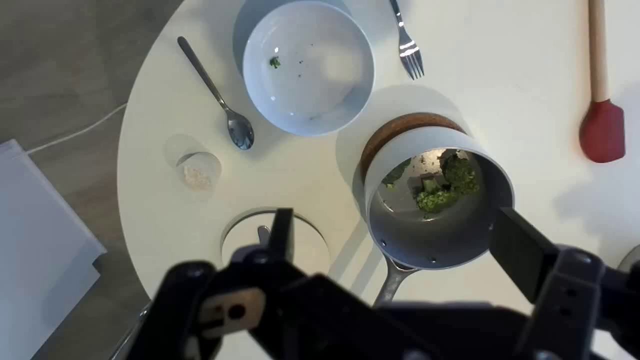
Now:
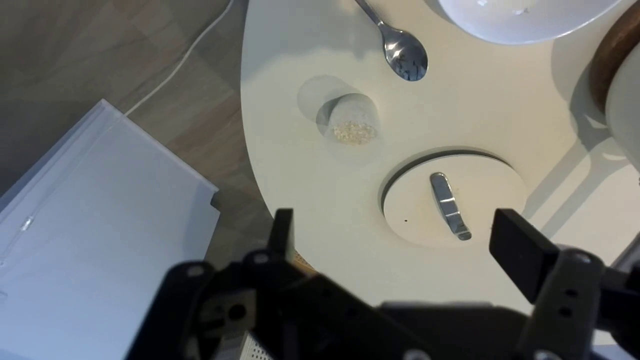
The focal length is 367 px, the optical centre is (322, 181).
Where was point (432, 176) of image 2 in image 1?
[259, 228]
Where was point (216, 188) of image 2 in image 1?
[104, 249]
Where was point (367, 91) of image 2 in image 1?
[215, 152]
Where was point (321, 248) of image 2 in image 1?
hidden
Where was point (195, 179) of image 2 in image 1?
[83, 235]
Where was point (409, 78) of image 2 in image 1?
[240, 146]
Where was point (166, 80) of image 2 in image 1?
[84, 135]
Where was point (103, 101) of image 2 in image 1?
[12, 140]
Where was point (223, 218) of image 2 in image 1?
[101, 283]
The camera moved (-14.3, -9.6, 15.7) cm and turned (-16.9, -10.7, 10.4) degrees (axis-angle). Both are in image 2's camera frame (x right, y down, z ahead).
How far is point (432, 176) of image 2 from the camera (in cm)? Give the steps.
In image 1: (259, 228)
Lens distortion: small
With the camera's turn undone = (259, 228) rotated by (16.9, 10.7, -10.4) degrees = (328, 124)
Disparity in x = 328 - 432 = -104 px
Pixels from centre = 328 - 322 = 6 px
Depth = (focal length * move right - pixels from centre * move ahead) / disparity = (367 * (-14.3) - 6 * 15.7) / (-104) = (-5248.1 - 94.2) / (-104) = -5342.3 / (-104) = 51.4 cm
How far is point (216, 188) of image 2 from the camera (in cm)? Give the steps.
In image 1: (104, 249)
Lens distortion: small
With the camera's turn undone = (104, 249) rotated by (16.9, 10.7, -10.4) degrees = (197, 168)
Disparity in y = 168 - 188 = -20 px
Pixels from centre = 168 - 181 = -13 px
Depth = (focal length * move down - pixels from centre * move ahead) / disparity = (367 * (-9.6) - (-13) * 15.7) / (-20) = (-3523.2 - (-204.1)) / (-20) = -3319.1 / (-20) = 166.0 cm
